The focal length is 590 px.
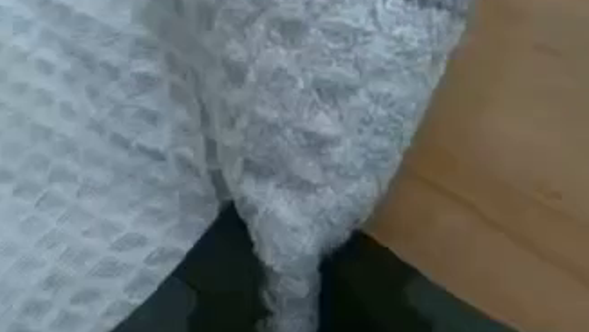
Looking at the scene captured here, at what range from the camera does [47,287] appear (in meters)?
0.13

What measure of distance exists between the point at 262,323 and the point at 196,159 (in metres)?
0.04

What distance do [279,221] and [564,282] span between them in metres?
0.04

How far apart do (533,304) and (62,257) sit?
0.306ft

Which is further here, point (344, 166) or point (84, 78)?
point (84, 78)

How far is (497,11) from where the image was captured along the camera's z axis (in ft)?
0.31

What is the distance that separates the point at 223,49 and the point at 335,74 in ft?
0.07

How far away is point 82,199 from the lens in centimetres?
12.4

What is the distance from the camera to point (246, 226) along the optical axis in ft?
0.30

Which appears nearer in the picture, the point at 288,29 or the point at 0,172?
the point at 288,29

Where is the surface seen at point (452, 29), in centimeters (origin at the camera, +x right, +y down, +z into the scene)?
(2.4, -2.1, 9.1)

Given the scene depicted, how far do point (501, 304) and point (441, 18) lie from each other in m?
0.05

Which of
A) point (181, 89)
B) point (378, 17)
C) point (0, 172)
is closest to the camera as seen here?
point (378, 17)

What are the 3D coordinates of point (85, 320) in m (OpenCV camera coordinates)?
(-0.046, 0.034, 0.126)

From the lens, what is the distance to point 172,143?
0.11m

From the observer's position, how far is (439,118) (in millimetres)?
100

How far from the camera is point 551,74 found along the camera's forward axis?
92 millimetres

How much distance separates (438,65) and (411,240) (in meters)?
0.03

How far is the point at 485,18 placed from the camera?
0.09m

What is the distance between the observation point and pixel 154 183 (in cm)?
11.6

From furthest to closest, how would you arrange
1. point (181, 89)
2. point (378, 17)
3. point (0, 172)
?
point (0, 172)
point (181, 89)
point (378, 17)

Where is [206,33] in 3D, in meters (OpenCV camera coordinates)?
(-0.015, -0.023, 0.098)

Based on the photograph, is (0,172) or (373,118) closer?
(373,118)
